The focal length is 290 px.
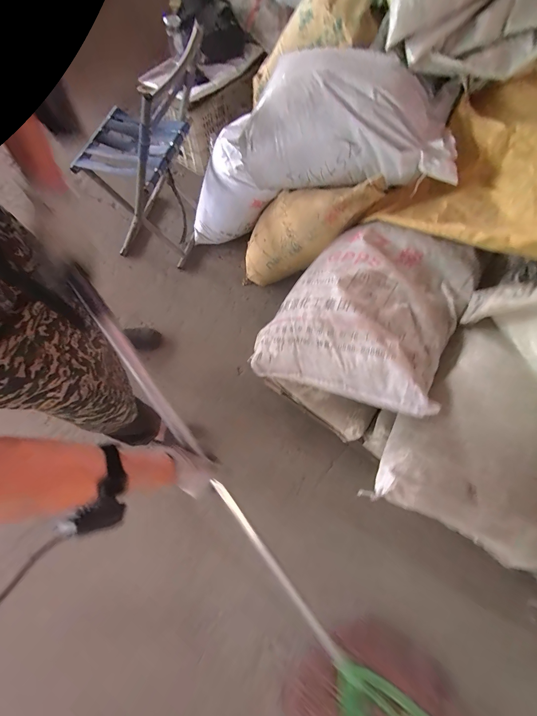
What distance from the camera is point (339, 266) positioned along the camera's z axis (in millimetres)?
724

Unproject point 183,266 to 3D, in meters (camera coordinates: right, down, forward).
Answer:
(-0.394, -0.427, 1.368)

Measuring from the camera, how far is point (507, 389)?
1.815 ft

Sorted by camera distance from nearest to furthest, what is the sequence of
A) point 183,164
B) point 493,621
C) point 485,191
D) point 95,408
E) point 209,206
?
point 95,408, point 485,191, point 493,621, point 209,206, point 183,164

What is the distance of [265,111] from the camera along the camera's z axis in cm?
86.4

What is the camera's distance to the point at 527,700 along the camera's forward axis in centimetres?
82.5

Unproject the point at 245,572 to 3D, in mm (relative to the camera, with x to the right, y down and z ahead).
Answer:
(-70, 660, 906)

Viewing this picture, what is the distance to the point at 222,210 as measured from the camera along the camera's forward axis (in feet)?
3.782

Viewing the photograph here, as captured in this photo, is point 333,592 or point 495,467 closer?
point 495,467

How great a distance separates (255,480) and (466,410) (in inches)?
28.18

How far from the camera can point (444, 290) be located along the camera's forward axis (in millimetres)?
704

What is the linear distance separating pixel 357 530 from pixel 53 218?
1117 mm

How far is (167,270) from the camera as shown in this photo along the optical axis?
53.48 inches

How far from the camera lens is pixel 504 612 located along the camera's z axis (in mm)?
881

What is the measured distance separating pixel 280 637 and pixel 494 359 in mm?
938

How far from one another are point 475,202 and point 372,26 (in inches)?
30.47

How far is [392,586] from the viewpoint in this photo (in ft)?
3.015

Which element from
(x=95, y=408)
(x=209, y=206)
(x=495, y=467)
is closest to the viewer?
(x=495, y=467)

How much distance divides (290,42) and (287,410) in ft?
4.678

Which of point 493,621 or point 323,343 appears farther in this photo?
point 493,621

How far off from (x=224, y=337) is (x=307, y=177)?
0.640 m

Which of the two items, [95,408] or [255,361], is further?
[255,361]

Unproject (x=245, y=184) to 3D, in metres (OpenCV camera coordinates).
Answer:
(-0.078, -0.592, 1.001)
